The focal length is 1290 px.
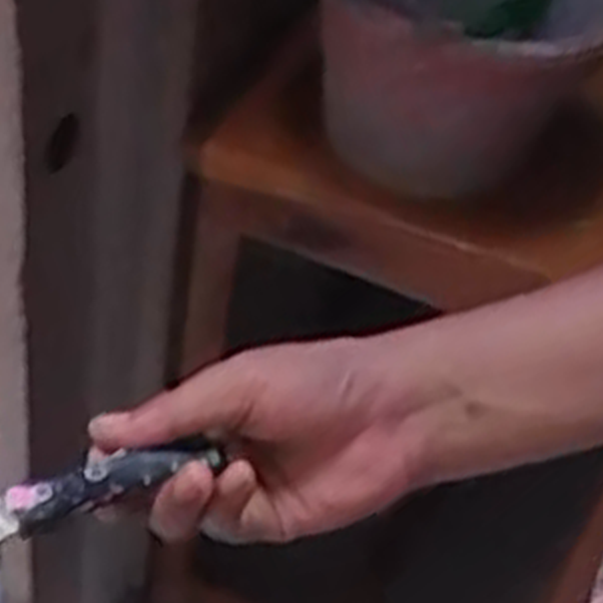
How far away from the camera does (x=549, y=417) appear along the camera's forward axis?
52.9 cm

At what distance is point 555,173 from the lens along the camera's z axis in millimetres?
1073

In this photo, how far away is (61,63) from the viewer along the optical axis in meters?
0.787

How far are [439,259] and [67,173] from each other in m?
0.315

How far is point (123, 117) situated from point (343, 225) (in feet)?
0.635

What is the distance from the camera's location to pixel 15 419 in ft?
3.079

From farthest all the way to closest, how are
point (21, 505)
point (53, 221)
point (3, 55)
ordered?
point (53, 221) > point (3, 55) > point (21, 505)

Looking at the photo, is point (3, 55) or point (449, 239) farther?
point (449, 239)

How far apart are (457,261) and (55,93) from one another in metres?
0.366

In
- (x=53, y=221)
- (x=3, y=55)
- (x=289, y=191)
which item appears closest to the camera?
(x=3, y=55)

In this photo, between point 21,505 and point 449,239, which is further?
point 449,239

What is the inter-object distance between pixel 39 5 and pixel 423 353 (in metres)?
0.340

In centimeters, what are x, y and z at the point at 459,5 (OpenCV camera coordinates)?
(12.1, -23.0, 102.7)

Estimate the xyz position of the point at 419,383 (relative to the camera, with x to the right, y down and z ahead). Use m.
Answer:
(0.047, 0.033, 0.523)

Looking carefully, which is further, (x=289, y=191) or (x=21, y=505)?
(x=289, y=191)

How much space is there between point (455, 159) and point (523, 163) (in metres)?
0.067

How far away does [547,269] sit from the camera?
39.07 inches

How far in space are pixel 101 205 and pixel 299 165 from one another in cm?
15.4

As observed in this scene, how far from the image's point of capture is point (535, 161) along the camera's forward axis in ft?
3.476

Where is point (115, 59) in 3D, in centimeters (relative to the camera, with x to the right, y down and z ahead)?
(-12.6, -16.4, 87.0)

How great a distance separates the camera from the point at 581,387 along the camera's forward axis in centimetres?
53.1

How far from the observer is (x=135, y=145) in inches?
38.67

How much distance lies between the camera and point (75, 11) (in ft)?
2.555
